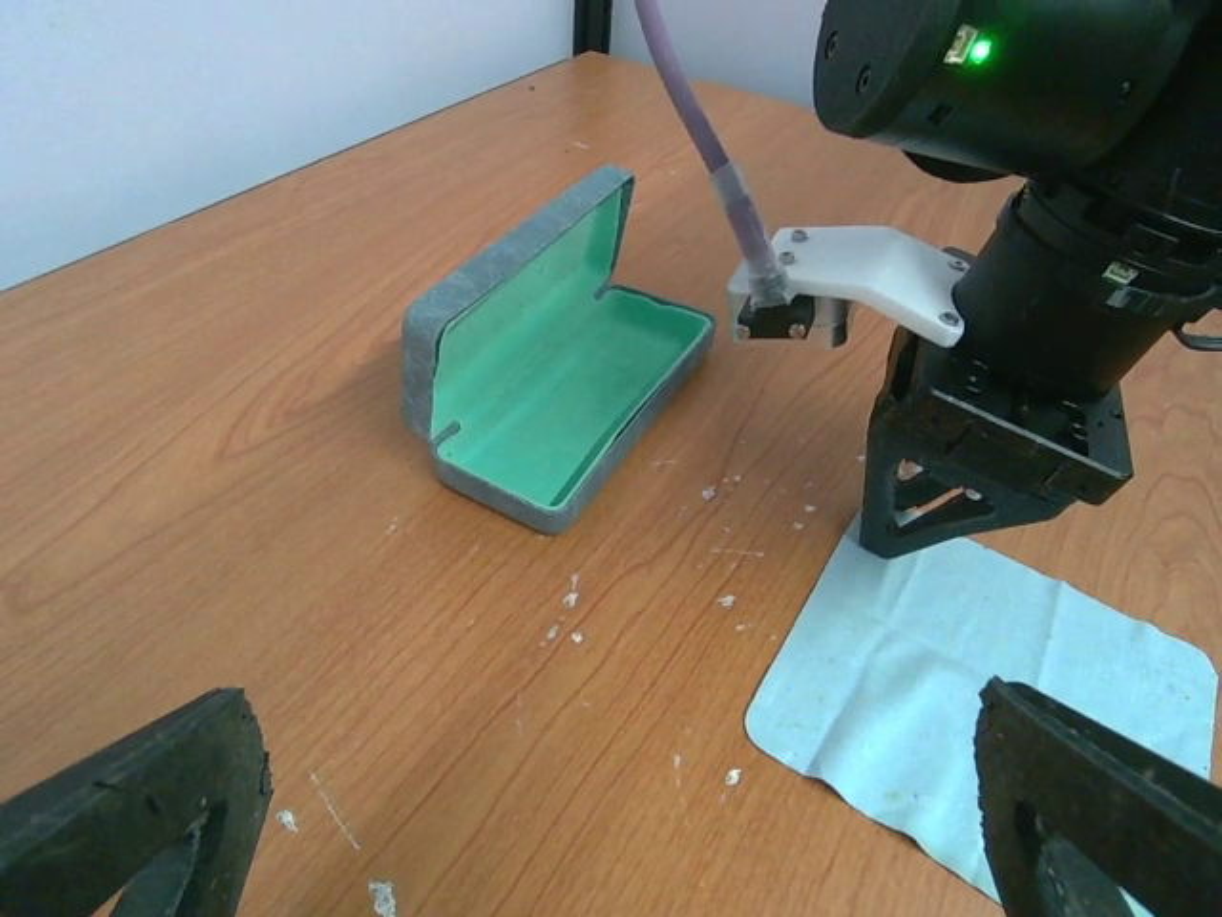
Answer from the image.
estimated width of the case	10.2 centimetres.
